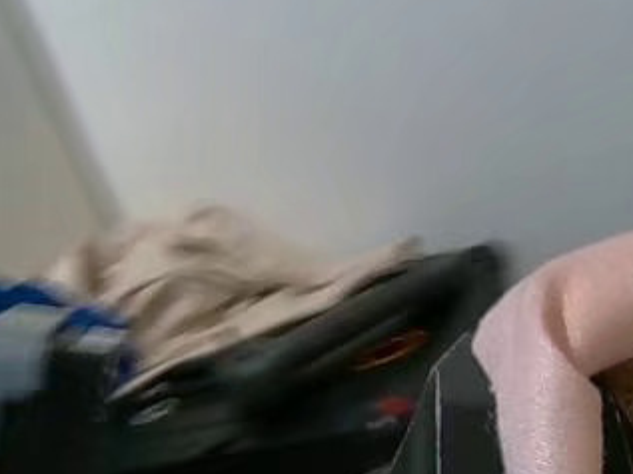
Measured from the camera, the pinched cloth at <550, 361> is 7.6 centimeters away.
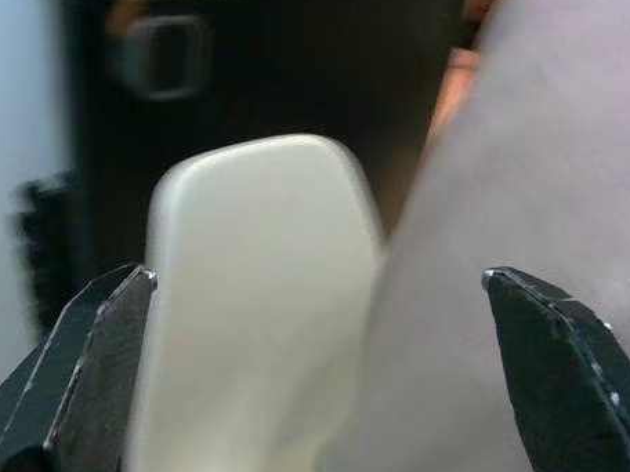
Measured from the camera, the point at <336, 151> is 52.8 centimeters away.
